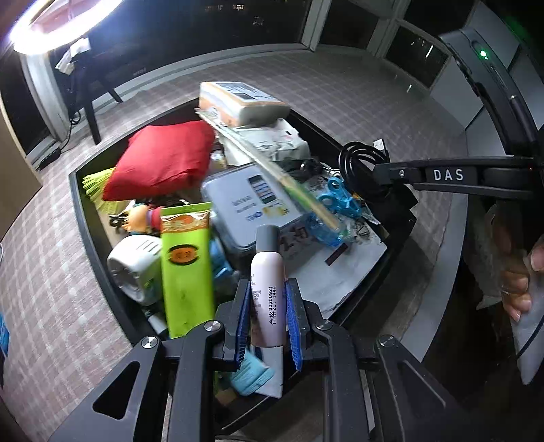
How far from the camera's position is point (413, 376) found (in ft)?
0.146

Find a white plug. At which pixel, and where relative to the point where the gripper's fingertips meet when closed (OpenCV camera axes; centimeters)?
(135, 268), offset (-10.1, -0.4, 0.6)

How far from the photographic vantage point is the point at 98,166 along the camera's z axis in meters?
0.208

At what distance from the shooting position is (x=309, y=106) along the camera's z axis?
0.373 meters

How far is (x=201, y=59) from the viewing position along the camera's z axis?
0.389 m

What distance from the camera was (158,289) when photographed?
0.152m

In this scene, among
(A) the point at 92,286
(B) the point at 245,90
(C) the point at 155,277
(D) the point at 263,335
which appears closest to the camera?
(D) the point at 263,335

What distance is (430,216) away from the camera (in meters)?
0.300

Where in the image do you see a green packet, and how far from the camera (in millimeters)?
(187, 268), 142 millimeters

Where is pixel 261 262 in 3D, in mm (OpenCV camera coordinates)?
(-3, 18, 108)

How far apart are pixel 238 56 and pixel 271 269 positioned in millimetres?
624

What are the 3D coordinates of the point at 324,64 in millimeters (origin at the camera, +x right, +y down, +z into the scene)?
(190, -551, 527)

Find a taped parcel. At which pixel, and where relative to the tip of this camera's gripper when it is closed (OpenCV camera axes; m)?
[237,101], offset (-0.036, -0.188, 0.089)

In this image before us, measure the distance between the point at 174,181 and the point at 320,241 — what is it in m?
0.149

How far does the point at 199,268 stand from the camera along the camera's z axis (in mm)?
142

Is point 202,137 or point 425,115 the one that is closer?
point 202,137

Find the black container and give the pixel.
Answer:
(79, 203)

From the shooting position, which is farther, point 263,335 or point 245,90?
point 245,90

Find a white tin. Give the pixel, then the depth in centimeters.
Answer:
[245, 203], 16.6 centimeters

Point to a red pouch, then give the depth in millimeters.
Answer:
(159,159), 182 millimeters

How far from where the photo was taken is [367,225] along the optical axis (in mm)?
213

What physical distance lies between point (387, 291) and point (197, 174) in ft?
0.853

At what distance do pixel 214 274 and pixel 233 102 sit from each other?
20.3 cm
